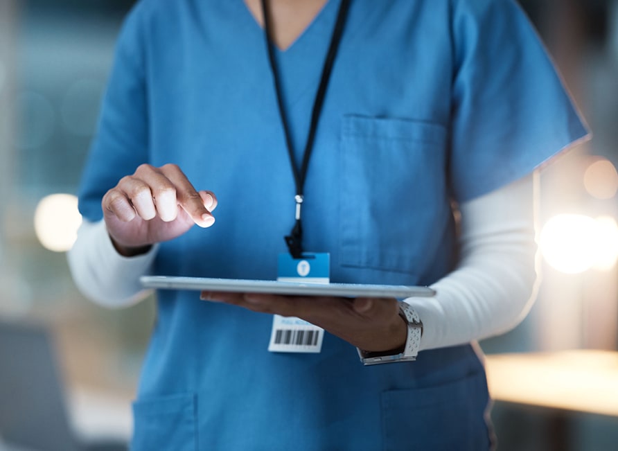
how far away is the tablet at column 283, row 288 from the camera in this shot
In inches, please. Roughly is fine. 32 in
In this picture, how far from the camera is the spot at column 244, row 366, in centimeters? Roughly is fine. 102 cm
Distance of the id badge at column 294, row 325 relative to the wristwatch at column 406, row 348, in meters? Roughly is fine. 0.13 m
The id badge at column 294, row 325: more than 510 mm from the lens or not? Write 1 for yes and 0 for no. 1
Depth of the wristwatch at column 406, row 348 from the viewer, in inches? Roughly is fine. 36 in
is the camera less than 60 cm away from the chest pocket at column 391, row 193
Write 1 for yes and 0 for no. 0
